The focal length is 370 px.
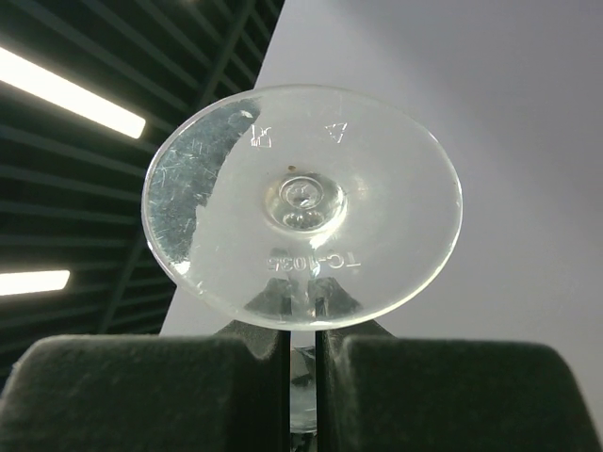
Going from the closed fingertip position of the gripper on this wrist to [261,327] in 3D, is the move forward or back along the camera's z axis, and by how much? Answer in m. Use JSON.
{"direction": "back", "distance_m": 0.065}

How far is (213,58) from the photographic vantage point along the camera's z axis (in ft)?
7.594

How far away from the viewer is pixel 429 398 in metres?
0.031

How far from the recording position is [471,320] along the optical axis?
56.7 centimetres

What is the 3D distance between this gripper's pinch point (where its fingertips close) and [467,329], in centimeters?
50.6

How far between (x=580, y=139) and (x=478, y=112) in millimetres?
146

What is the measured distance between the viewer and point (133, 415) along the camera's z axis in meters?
0.031

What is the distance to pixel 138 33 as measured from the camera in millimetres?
1719

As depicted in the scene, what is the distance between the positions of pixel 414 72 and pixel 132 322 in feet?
9.504

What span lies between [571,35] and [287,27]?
1.494 feet

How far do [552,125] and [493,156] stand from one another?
0.091 meters

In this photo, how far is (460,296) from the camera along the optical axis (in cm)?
57.3

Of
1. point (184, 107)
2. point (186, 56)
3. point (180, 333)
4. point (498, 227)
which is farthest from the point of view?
point (184, 107)

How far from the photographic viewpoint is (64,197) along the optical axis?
1822mm

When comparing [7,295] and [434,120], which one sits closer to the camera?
[434,120]

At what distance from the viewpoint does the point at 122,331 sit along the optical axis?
2.802 metres

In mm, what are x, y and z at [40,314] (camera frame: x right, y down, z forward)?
(-1505, 467, 2053)

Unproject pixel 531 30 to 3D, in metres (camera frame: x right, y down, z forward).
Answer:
(0.338, -0.302, 0.550)

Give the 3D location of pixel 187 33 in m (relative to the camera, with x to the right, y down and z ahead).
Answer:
(-0.665, -1.097, 2.034)

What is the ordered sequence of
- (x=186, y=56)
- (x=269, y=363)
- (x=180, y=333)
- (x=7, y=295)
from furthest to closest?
(x=186, y=56), (x=7, y=295), (x=180, y=333), (x=269, y=363)

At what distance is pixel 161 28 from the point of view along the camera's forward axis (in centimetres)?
184.9

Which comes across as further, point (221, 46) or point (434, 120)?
point (221, 46)

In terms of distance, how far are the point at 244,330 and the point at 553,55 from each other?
65.8cm

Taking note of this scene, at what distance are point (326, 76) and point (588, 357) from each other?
0.597 meters

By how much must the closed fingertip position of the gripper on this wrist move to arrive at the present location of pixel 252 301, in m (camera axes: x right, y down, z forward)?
(-0.012, 0.001, -0.064)

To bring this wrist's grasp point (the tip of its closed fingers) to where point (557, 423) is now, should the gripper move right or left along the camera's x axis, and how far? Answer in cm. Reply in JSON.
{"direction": "right", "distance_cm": 2.2}

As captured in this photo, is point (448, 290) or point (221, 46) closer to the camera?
point (448, 290)
